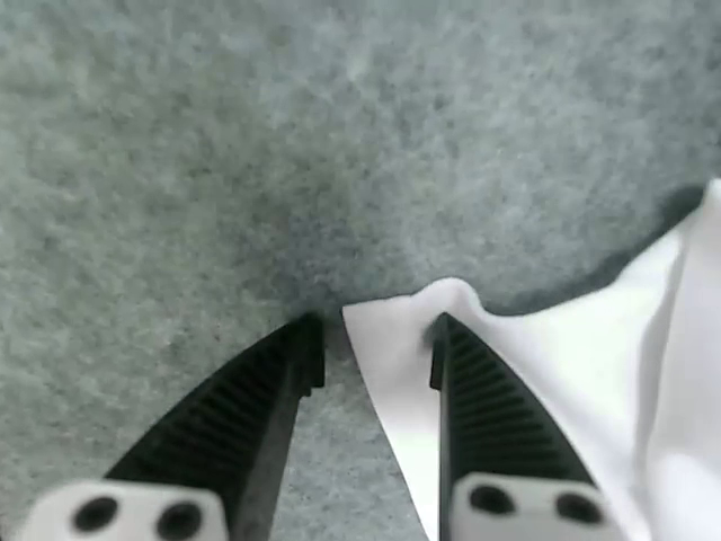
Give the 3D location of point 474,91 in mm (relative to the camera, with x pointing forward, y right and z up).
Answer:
(88, 21, 30)

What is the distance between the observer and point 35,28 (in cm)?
8.6

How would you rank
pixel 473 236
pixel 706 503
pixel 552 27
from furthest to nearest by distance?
pixel 706 503, pixel 473 236, pixel 552 27

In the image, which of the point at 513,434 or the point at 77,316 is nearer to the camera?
the point at 513,434

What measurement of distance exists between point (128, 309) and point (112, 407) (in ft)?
0.125

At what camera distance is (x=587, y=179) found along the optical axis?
0.096 m

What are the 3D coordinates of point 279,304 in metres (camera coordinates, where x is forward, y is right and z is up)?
(0.118, -0.017, -0.009)

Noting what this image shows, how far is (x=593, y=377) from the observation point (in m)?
0.121

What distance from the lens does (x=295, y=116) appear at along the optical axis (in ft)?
0.303

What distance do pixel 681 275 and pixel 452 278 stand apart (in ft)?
0.153

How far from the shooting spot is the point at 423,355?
0.409 feet

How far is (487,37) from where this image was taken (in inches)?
3.27

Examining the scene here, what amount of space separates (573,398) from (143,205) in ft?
0.353

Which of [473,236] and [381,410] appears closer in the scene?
[473,236]

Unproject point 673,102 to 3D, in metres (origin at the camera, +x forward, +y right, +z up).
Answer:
(0.087, 0.054, 0.028)

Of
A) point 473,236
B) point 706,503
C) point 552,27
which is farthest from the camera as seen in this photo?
point 706,503

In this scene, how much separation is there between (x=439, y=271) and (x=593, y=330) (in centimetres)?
3.8

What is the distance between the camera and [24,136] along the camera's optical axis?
9.8 centimetres

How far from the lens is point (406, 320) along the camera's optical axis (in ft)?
0.390

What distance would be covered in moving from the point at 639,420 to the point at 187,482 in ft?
0.352

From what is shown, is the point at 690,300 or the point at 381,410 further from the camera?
the point at 381,410

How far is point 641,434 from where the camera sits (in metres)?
0.129

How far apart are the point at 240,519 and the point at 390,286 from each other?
0.055 meters
